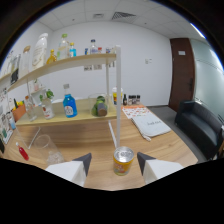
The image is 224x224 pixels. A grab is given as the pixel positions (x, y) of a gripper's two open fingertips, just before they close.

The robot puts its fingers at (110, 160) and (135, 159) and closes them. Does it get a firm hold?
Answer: Yes

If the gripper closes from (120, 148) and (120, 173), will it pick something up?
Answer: Yes

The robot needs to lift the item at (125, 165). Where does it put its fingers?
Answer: [[109, 158], [136, 160]]

